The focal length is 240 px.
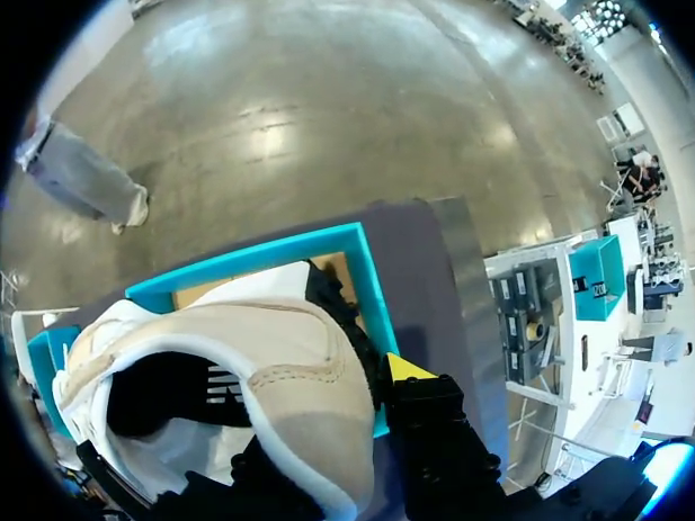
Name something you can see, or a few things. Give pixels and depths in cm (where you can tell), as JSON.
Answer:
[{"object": "box", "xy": [367, 272], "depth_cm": 30.8}, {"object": "shoe", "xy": [296, 362]}]

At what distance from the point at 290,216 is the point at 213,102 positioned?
3.769ft

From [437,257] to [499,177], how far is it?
1.623 m

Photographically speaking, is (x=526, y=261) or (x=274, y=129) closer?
(x=526, y=261)

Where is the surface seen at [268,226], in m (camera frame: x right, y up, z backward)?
(-0.418, 0.179, -1.199)

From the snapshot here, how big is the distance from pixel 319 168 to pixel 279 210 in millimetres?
338

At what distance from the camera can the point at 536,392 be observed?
0.782 metres

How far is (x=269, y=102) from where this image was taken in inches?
51.42

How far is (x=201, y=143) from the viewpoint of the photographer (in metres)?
1.190

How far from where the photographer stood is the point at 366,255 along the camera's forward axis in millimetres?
299

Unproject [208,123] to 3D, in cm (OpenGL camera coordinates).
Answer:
(-96.5, 93.5, -121.6)

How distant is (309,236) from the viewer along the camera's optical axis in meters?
0.288

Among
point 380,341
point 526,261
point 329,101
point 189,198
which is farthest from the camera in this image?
point 329,101

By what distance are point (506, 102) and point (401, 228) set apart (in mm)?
2714

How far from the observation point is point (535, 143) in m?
1.738

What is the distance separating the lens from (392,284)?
0.446 metres

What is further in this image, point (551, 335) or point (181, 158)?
point (181, 158)

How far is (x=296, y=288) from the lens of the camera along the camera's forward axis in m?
0.110
